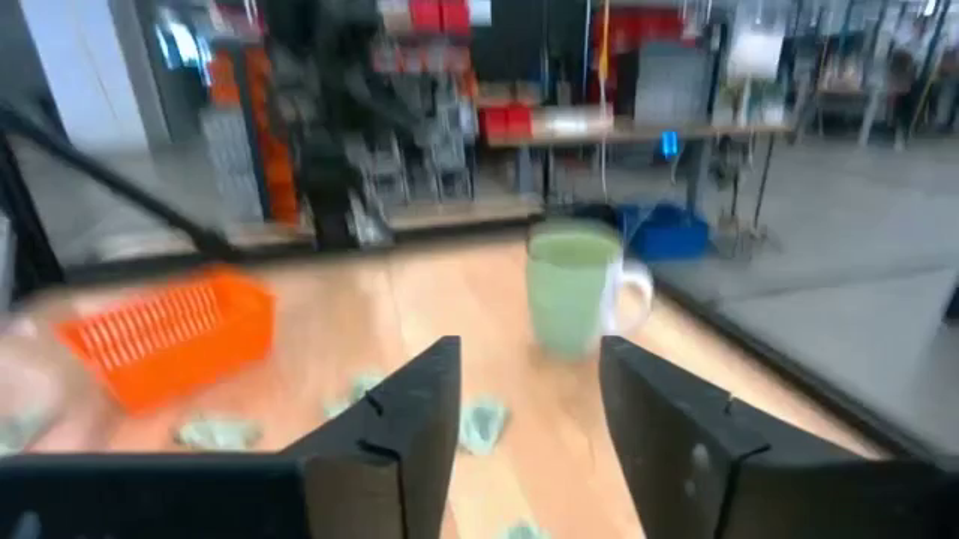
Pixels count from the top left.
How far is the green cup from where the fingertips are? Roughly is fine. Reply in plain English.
The Euclidean distance from the gripper fingertips to the green cup is 12 inches.

